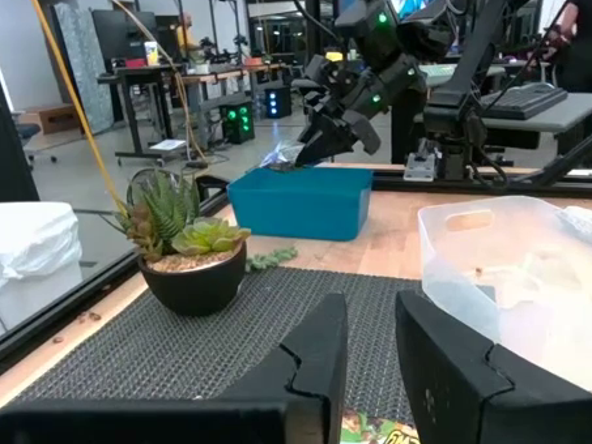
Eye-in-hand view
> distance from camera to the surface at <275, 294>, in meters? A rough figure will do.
0.44 m.
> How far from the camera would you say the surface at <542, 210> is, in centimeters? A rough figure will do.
40 cm.
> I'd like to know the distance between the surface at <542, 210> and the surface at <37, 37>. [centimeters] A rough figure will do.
545 cm.
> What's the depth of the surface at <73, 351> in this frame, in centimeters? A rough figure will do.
38 cm.
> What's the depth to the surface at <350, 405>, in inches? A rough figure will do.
12 in.
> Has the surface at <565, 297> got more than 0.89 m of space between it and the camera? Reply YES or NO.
NO.
